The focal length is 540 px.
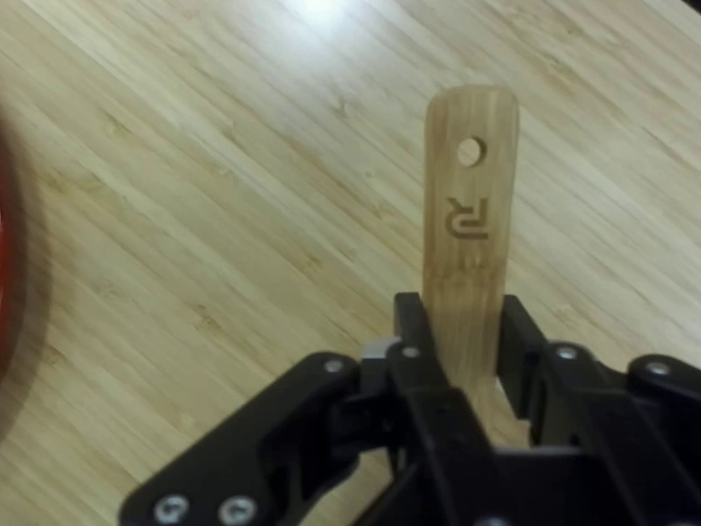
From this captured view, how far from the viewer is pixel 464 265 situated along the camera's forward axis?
149 mm

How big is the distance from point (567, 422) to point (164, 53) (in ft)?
0.667

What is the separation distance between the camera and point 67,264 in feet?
0.759

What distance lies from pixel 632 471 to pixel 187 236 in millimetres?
188

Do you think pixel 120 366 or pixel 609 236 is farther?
pixel 120 366

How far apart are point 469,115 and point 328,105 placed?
9.0 centimetres

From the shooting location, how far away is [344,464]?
121 mm

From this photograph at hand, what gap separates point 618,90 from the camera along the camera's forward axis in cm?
20.2

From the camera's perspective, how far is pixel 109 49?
0.734 ft

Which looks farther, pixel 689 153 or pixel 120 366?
pixel 120 366

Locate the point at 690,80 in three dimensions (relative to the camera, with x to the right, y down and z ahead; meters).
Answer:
(0.128, -0.069, 0.199)

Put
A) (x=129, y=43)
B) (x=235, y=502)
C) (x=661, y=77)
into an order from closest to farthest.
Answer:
(x=235, y=502) < (x=661, y=77) < (x=129, y=43)

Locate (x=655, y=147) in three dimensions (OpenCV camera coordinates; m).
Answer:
(0.117, -0.044, 0.202)

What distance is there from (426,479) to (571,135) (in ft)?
0.544

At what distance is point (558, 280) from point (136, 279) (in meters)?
0.173

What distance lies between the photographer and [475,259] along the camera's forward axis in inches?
5.83

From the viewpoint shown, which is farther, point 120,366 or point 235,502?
point 120,366

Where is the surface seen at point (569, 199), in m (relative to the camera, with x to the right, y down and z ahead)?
(0.086, -0.025, 0.207)

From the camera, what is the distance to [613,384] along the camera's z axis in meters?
0.112

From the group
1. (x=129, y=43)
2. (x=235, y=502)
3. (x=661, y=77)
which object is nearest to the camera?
(x=235, y=502)

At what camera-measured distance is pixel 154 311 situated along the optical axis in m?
0.228

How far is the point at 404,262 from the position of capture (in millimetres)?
216

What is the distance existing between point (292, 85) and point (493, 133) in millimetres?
105
